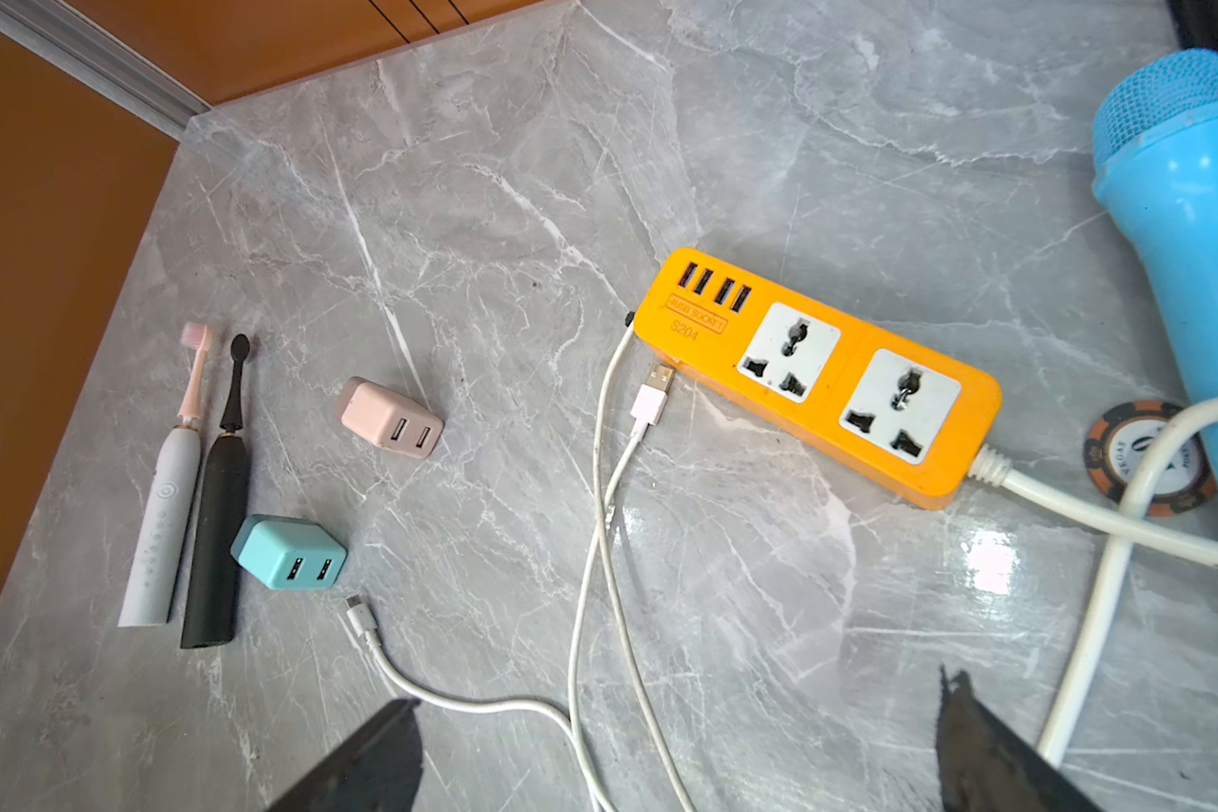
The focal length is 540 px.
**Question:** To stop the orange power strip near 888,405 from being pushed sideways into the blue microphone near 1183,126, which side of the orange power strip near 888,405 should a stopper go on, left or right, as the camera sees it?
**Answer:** right

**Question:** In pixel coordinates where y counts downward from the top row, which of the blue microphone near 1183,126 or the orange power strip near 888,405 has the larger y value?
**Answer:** the orange power strip

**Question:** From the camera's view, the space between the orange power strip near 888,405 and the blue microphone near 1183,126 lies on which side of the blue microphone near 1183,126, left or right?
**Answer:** left

